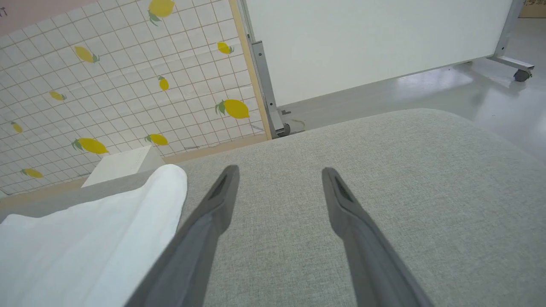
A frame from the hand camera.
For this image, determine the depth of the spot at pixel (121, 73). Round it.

0.66 m

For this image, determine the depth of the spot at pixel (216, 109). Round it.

0.78 m

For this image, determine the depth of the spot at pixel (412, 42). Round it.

0.89 m

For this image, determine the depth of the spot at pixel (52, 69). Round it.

0.62 m

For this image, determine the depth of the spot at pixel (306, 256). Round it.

0.18 m

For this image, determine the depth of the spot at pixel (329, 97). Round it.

1.02 m

